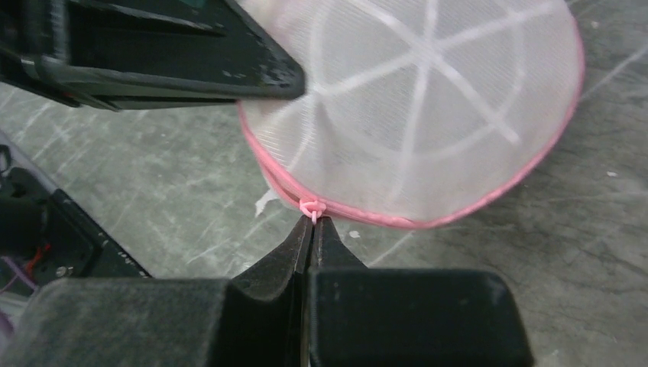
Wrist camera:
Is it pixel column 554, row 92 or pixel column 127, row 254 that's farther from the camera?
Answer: pixel column 127, row 254
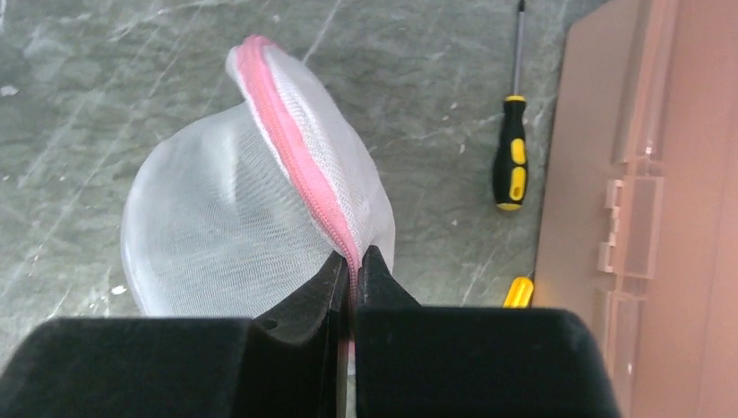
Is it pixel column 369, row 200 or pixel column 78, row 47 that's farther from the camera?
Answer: pixel column 78, row 47
